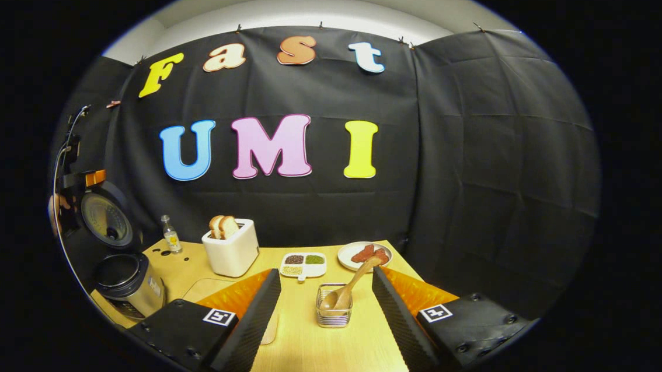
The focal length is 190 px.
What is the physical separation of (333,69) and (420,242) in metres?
1.203

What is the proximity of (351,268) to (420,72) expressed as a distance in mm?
1366

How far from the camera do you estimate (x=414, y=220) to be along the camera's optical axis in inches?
40.16

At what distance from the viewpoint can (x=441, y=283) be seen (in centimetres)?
81.0

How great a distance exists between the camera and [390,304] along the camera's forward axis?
0.288 feet

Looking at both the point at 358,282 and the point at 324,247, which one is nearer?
the point at 358,282

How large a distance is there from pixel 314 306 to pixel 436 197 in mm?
860

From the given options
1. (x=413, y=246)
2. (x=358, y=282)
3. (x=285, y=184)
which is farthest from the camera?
(x=413, y=246)

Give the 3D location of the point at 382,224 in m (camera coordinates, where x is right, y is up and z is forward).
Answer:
(0.284, -0.239, 0.990)

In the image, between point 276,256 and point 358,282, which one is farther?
point 276,256

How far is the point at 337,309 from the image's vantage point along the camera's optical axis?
31.2cm

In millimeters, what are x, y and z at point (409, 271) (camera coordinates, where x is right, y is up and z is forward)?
(266, -323, 527)

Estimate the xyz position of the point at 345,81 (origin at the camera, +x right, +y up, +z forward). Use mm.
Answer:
(83, 620, 840)

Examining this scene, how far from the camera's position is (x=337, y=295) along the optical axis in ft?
1.150

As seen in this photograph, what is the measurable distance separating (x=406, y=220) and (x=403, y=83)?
38.15 inches

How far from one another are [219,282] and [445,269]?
1088 millimetres

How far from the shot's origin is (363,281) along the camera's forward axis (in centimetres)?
50.2

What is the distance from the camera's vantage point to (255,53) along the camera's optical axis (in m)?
0.669

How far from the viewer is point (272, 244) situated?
0.842m

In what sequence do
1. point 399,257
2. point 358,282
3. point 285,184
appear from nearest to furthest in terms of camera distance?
point 358,282
point 399,257
point 285,184

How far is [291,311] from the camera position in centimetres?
37.3

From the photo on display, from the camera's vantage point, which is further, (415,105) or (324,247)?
(415,105)

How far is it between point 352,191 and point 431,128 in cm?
63.1
